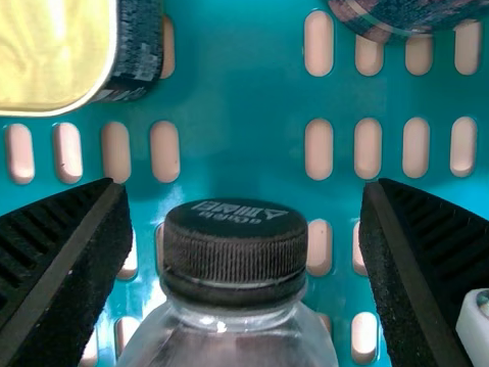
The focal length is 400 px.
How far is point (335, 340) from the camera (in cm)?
15.8
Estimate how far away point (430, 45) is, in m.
0.143
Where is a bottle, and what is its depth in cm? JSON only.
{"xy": [233, 339], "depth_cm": 9.9}
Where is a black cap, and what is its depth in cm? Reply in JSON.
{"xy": [235, 253], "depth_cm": 9.4}
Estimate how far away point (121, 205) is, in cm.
11.3
